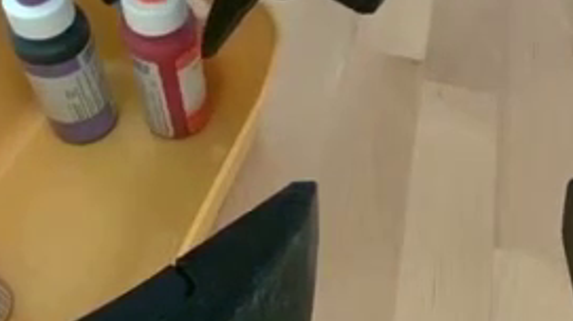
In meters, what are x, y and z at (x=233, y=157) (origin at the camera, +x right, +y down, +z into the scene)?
(-0.023, -0.002, 0.316)

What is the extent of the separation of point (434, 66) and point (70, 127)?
21.0 centimetres

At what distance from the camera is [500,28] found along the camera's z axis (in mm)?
428

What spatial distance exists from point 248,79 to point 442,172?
0.118 metres

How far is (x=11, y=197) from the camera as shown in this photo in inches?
14.19

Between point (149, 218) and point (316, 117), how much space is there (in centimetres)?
10.6

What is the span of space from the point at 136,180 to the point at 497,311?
0.194 metres

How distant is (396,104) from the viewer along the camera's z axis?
396 mm

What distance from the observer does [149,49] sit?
12.36 inches

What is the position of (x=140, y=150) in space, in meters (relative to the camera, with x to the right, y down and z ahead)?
(-0.076, -0.006, 0.375)

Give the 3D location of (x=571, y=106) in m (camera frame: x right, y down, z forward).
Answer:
(0.173, -0.032, 0.397)

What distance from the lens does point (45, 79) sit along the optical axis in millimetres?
326

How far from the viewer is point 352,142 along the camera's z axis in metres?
0.383

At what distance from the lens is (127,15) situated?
0.307 metres

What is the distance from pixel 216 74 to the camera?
15.03 inches

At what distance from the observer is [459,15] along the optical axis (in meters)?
0.433

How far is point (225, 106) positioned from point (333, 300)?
12.3cm
